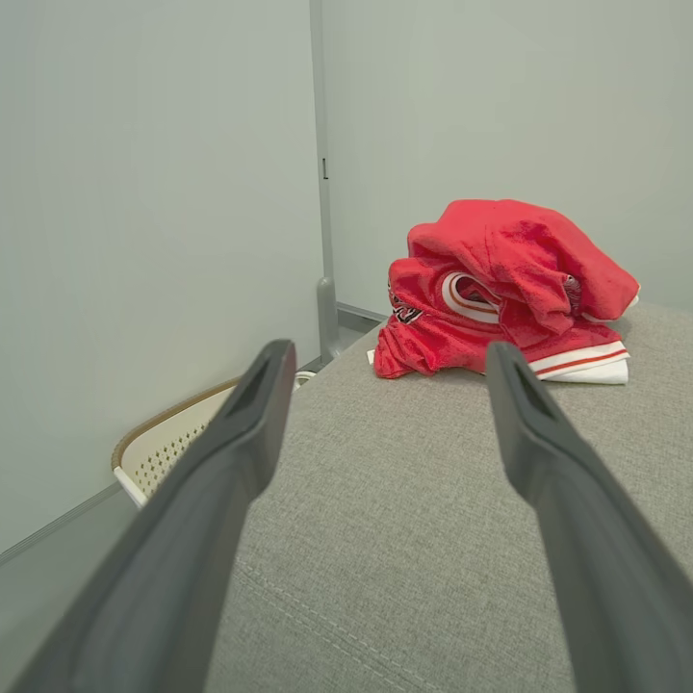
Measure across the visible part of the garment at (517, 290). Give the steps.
Physical size ≈ 21.6 cm
Edge pixels: (388, 287), (638, 294)
Size in the image = √((638 − 388)² + (294 − 287)²) = 250 px
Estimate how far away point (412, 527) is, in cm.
28.0
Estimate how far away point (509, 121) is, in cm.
80.3
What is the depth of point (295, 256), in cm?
82.5
